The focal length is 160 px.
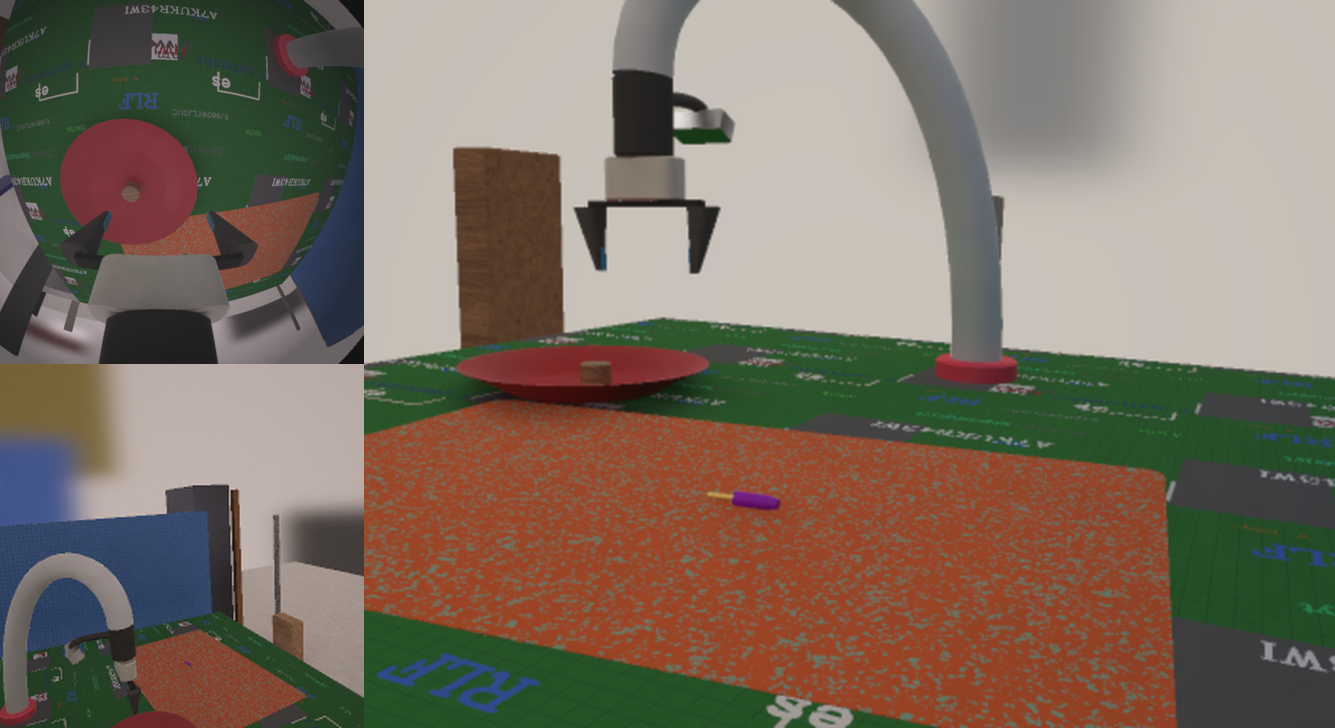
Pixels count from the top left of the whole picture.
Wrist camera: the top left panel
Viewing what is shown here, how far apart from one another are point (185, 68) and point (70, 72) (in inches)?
7.12

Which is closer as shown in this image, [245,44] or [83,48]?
[83,48]

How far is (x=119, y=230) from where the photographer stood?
11.05 inches

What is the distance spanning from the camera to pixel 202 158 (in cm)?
26.1

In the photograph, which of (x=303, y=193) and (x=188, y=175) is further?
(x=303, y=193)

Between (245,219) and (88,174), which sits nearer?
(88,174)

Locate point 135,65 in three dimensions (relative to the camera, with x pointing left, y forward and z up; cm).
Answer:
(6.2, 18.2, 17.1)

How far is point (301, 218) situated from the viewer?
1.277 feet

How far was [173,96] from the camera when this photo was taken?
212 mm

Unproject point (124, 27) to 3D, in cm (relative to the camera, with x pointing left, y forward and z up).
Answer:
(7.5, 14.9, 23.6)

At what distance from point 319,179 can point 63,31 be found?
665 mm

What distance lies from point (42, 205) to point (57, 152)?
138 millimetres

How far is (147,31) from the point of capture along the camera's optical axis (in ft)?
0.523

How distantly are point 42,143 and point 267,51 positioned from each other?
443 mm

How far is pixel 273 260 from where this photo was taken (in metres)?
0.459

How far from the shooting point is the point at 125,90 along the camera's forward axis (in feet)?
0.642

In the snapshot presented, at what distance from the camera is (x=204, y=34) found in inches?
6.84
